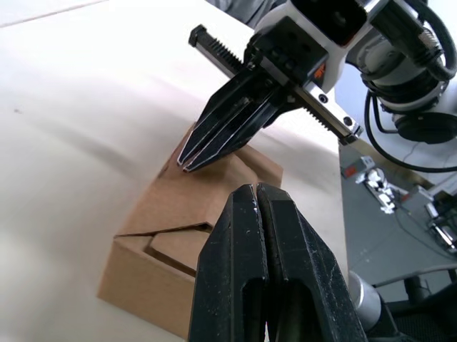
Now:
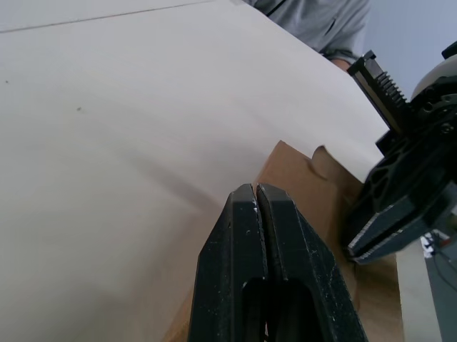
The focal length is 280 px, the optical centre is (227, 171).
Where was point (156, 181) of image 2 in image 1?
[103, 166]
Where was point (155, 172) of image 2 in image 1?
[102, 159]
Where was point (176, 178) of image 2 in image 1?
[122, 162]
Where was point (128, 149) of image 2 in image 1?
[75, 141]
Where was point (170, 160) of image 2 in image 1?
[115, 147]
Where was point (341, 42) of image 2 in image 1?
hidden
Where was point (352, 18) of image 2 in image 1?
out of view
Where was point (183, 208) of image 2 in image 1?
[130, 186]
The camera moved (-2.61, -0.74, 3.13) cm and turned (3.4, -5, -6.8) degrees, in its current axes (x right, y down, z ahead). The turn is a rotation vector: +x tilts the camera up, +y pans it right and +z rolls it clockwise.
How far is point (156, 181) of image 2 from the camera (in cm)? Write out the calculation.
In image 1: (103, 166)
Lens distortion: small
Corrected for the turn = (103, 166) rotated by (-3.4, 5, 6.8) degrees = (132, 170)
Parallax in x = 132 - 156 = -24 px
Pixels from centre = 132 - 227 = -95 px
Depth = (focal length * move right - pixels from centre * move ahead) / parallax = (280 * (-2.61) - (-95) * 3.13) / (-24) = (-730.8 - (-297.35)) / (-24) = -433.45 / (-24) = 18.1 cm
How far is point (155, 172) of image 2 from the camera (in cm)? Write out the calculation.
In image 1: (102, 159)
Lens distortion: small
Corrected for the turn = (102, 159) rotated by (-3.4, 5, 6.8) degrees = (132, 163)
Parallax in x = 132 - 155 = -23 px
Pixels from centre = 132 - 227 = -95 px
Depth = (focal length * move right - pixels from centre * move ahead) / parallax = (280 * (-2.61) - (-95) * 3.13) / (-23) = (-730.8 - (-297.35)) / (-23) = -433.45 / (-23) = 18.8 cm
